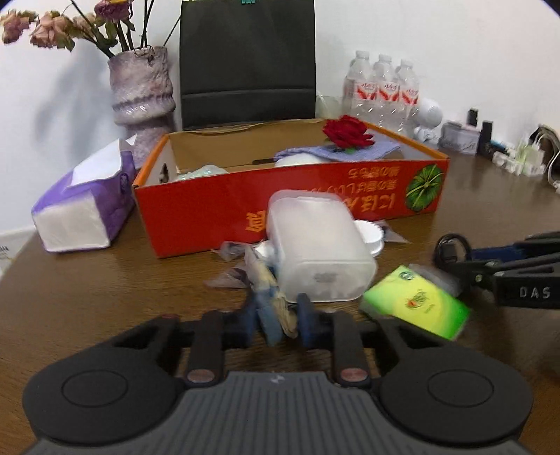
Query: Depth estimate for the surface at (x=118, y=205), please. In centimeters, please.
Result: Roughly 25.7 cm from the viewpoint.
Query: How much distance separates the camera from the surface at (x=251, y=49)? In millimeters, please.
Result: I'd estimate 389 mm.
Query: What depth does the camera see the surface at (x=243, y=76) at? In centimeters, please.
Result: Roughly 41.4 cm from the viewpoint.
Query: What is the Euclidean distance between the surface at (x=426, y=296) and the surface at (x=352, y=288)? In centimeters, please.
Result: About 5.2 cm apart.
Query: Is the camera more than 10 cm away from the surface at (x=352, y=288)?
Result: Yes.
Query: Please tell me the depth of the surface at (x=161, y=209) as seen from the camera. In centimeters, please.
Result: 19.3 cm or so.
